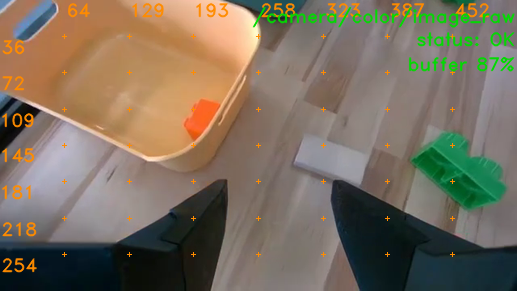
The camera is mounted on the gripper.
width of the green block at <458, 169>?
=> approximately 3.8 centimetres
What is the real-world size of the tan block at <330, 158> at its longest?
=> approximately 6.0 centimetres
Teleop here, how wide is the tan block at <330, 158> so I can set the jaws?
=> approximately 3.3 centimetres
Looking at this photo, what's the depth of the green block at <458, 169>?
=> approximately 21.5 centimetres
